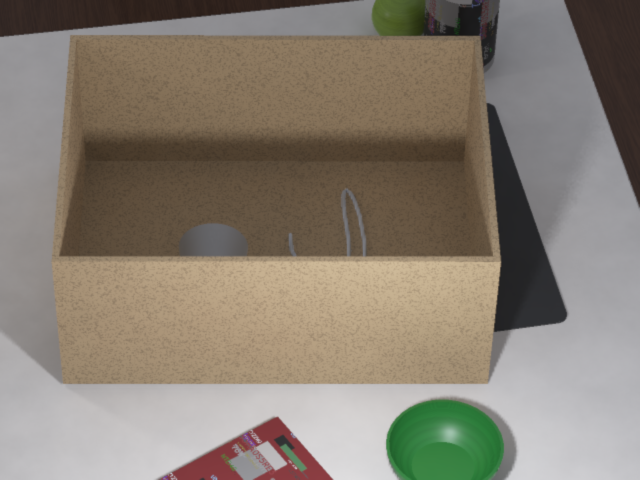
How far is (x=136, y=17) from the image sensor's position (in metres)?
3.62

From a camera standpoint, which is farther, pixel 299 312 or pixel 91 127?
pixel 91 127

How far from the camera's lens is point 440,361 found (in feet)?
7.37

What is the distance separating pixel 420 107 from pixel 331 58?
112 mm

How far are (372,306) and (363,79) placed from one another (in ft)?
0.96

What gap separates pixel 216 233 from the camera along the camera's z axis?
2306 millimetres

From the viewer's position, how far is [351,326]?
86.99 inches

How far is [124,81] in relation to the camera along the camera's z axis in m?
2.38

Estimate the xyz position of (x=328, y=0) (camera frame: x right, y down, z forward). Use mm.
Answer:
(13, -363, 3649)

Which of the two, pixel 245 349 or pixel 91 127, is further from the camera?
pixel 91 127

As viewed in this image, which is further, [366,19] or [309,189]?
[366,19]

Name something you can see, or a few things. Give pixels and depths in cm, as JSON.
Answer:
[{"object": "bowl", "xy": [444, 442], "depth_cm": 222.2}]

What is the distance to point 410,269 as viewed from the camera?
2154 mm

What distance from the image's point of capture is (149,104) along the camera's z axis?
2405 mm

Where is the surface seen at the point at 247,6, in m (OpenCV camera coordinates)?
(-0.109, -0.353, 3.636)

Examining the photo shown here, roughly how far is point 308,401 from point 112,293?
0.22 metres

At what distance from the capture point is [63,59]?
2.57m

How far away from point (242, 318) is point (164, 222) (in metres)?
0.24
